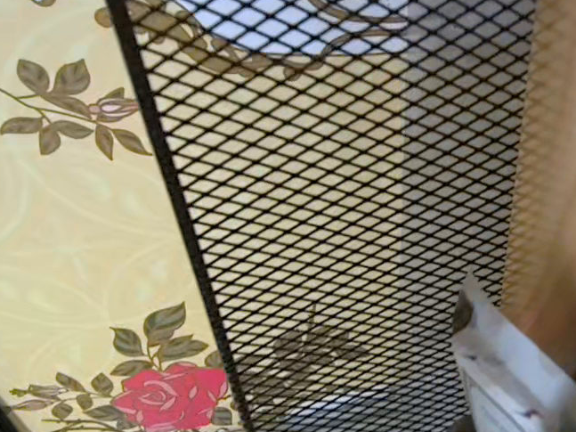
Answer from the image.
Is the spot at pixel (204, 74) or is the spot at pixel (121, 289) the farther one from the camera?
the spot at pixel (121, 289)
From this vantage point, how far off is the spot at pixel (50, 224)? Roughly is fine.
509 mm
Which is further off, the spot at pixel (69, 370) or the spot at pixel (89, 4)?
the spot at pixel (69, 370)
